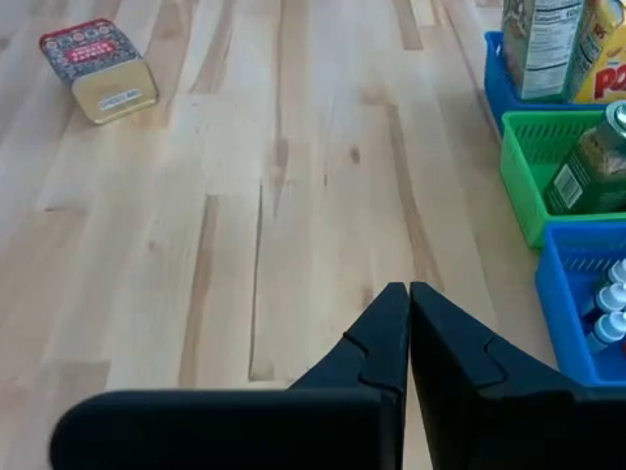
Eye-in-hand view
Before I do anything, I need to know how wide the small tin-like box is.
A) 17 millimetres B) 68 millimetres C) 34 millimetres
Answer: B
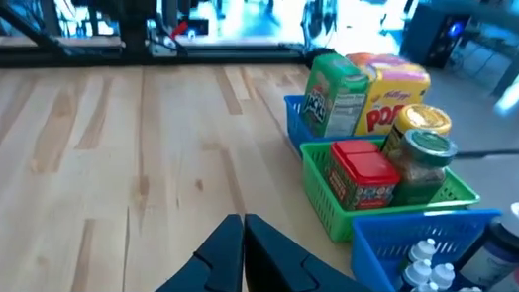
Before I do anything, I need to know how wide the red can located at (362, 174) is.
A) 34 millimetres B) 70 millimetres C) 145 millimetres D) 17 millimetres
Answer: B
